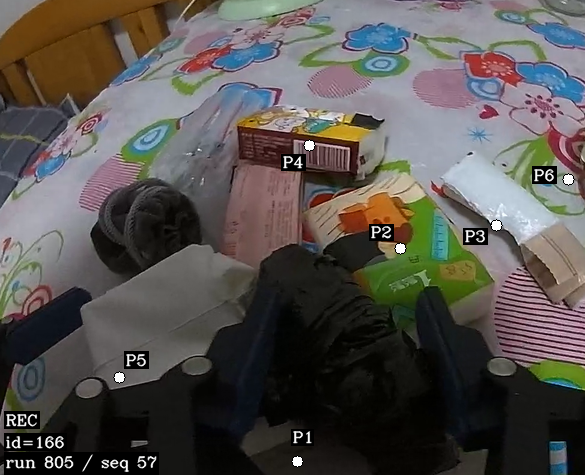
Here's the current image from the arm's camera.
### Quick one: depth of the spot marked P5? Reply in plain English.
Measured from the camera, the spot marked P5 is 130 millimetres away.

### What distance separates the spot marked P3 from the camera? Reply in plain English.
The spot marked P3 appears at a camera distance of 148 millimetres.

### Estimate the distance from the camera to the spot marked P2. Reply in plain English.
Along the camera's viewing axis, the spot marked P2 is 138 millimetres out.

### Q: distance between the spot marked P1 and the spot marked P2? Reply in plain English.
Measured in 3D, the distance from the spot marked P1 to the spot marked P2 is 91 millimetres.

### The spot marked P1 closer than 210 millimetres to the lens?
Yes.

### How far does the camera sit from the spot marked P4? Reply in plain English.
The camera's distance to the spot marked P4 comes out to 179 millimetres.

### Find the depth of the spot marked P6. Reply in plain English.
The spot marked P6 sits 169 millimetres from the camera.

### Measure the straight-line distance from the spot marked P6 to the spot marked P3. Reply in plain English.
The straight-line distance between the spot marked P6 and the spot marked P3 is 75 millimetres.

